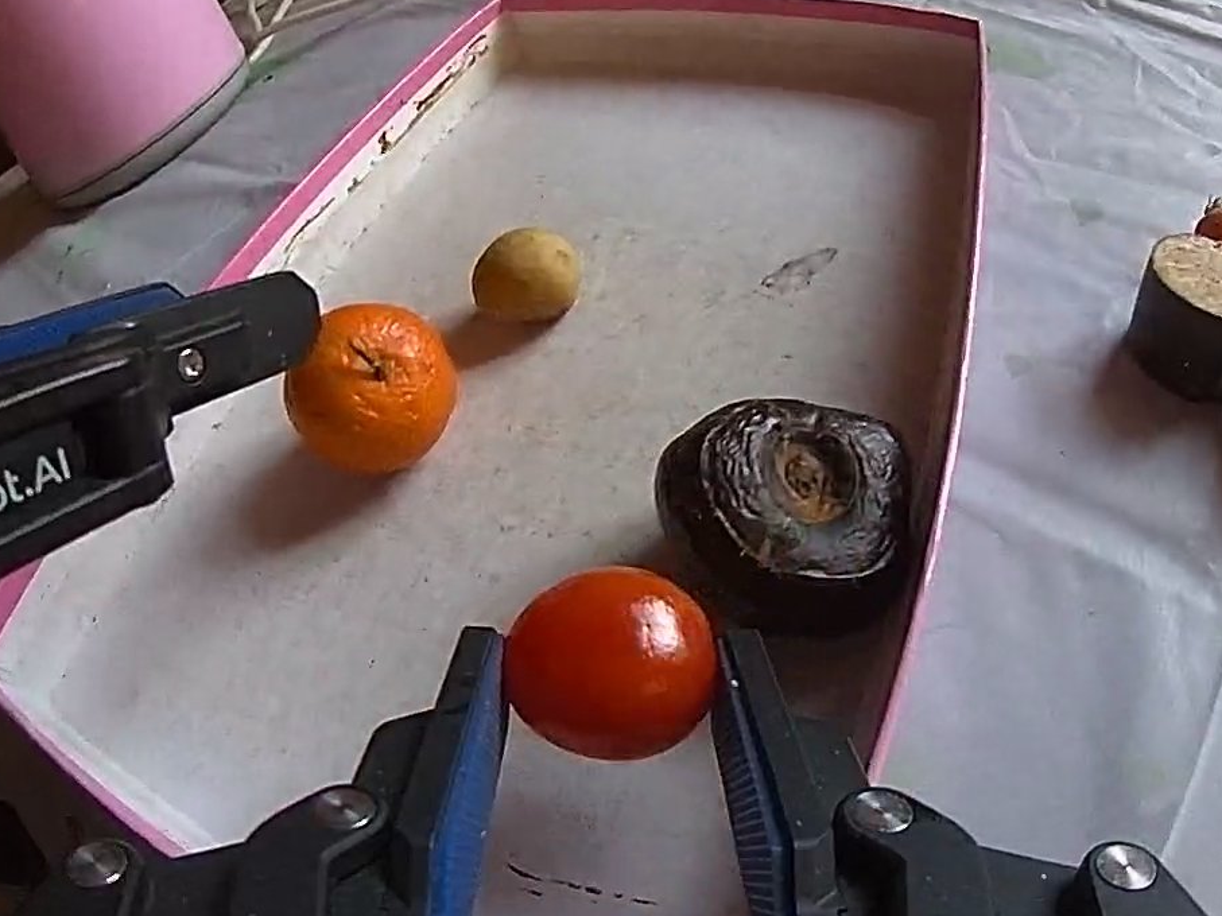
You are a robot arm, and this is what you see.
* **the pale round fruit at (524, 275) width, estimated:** 2.7 cm
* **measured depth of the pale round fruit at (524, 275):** 20.0 cm
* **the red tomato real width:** 3.0 cm
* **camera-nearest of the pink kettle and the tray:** the tray
